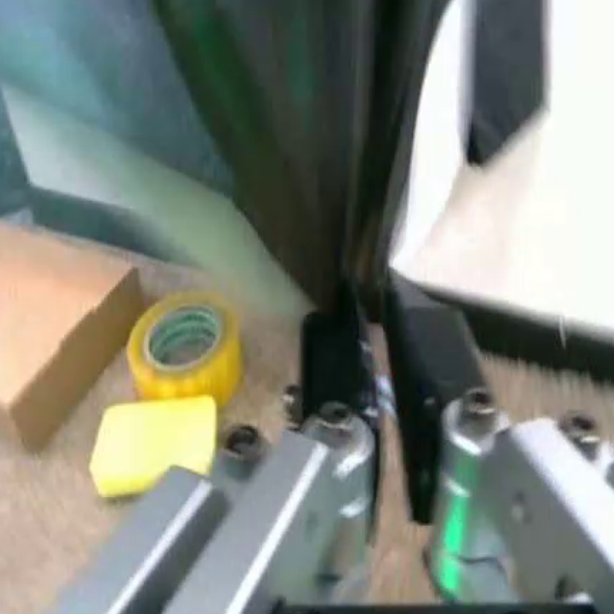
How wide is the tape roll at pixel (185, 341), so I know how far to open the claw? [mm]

123 mm

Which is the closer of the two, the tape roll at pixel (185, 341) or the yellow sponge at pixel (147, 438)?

the yellow sponge

